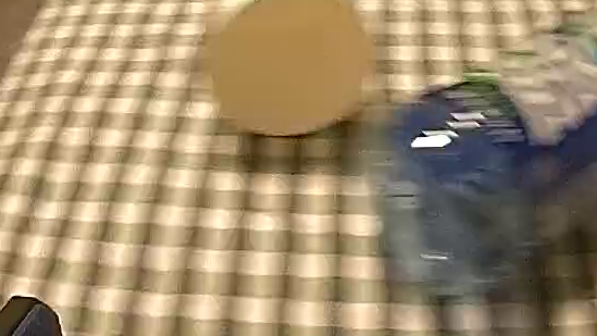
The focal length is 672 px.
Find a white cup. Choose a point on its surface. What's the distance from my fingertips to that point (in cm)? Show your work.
Where the fingertips would meet: pixel (333, 290), depth ≈ 13.1 cm
White cup: pixel (289, 51), depth ≈ 26.7 cm
Forward = object depth − fingertip depth = 26.7 − 13.1 = 13.6 cm
Right of the fingertips ≈ -1.8 cm
Down from the fingertips ≈ -6.0 cm
Distance = √(forward² + right² + down²) = √(13.6² + (-1.8)² + (-6.0)²) = 15.0 cm
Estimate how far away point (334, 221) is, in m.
0.259
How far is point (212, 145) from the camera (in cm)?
29.0
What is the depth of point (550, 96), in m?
0.212
